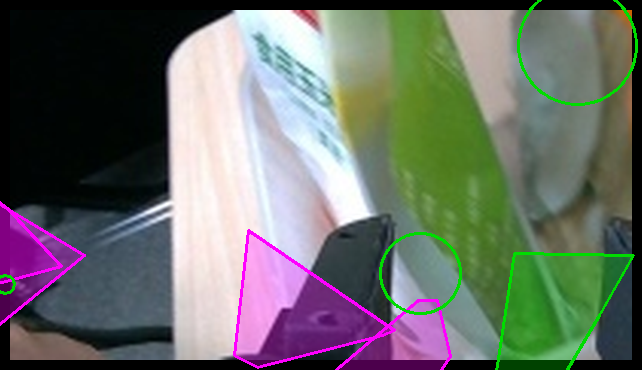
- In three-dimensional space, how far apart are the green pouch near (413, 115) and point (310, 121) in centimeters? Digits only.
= 4.4
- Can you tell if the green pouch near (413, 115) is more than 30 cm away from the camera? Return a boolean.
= false
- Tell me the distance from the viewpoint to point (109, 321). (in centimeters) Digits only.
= 127.5
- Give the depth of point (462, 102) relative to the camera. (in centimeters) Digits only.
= 19.1
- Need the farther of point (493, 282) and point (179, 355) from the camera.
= point (179, 355)
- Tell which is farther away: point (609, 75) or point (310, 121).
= point (310, 121)
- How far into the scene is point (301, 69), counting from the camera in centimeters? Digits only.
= 19.7
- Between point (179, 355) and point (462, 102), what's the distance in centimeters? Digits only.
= 19.6
